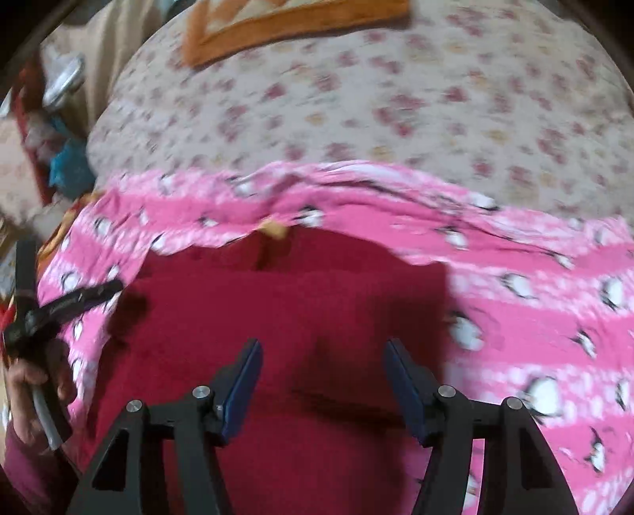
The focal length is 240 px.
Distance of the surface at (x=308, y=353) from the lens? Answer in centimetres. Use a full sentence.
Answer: The camera sees the surface at (x=308, y=353) at a depth of 18.5 centimetres.
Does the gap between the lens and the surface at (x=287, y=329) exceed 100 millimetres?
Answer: Yes.
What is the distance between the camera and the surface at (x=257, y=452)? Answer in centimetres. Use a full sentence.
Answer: Seen from the camera, the surface at (x=257, y=452) lies at a depth of 14.6 centimetres.
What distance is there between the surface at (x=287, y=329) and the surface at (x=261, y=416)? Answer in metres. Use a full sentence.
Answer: A straight line from the surface at (x=287, y=329) to the surface at (x=261, y=416) would be 0.077 metres long.
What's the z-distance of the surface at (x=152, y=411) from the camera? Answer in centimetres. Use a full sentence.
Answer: In this image, the depth of the surface at (x=152, y=411) is roughly 6.2 centimetres.
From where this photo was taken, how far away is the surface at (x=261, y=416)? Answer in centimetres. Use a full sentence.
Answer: From the lens, the surface at (x=261, y=416) is about 16.4 centimetres away.
